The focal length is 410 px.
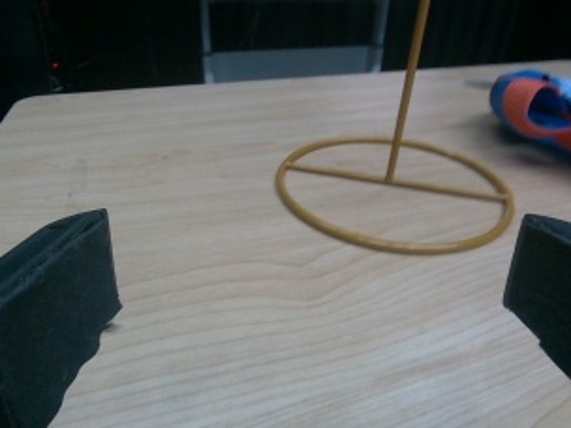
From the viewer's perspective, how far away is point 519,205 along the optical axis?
0.28 m

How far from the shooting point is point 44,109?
0.41 metres

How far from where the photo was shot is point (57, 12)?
1672 millimetres

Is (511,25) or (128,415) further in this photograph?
(511,25)

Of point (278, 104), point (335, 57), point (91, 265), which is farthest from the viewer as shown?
point (335, 57)

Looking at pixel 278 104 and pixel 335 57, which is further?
pixel 335 57

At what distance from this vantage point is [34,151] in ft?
1.07

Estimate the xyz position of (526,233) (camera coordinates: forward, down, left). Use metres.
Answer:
(0.088, 0.004, -0.051)

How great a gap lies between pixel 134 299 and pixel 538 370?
0.18m

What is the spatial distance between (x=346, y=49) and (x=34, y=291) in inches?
75.27

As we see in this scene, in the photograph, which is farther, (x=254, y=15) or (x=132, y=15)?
(x=254, y=15)

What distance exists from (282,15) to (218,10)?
307 mm

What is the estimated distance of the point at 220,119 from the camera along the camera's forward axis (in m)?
0.40

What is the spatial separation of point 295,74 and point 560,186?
162.9cm

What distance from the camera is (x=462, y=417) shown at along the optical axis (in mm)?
147

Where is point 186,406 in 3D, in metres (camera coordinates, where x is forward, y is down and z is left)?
(0.147, 0.070, 0.036)

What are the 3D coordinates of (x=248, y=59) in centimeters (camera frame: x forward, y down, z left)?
(171.0, -65.2, 15.6)

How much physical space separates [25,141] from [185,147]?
0.461 feet

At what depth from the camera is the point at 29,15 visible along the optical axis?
1097 mm

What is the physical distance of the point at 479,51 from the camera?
2.46 m

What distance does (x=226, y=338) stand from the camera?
0.17 metres

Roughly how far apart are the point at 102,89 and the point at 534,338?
190.0cm

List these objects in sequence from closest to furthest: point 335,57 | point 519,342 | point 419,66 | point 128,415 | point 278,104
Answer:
point 128,415, point 519,342, point 278,104, point 335,57, point 419,66
